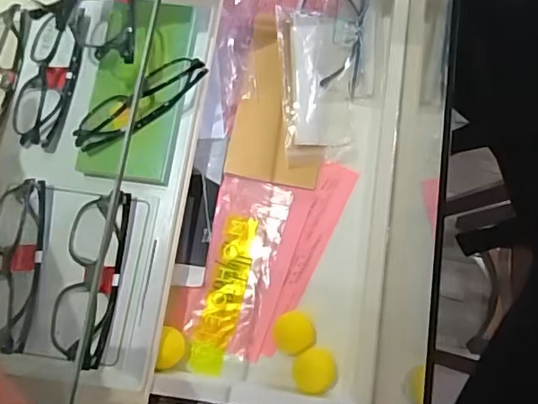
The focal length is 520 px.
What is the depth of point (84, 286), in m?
0.452
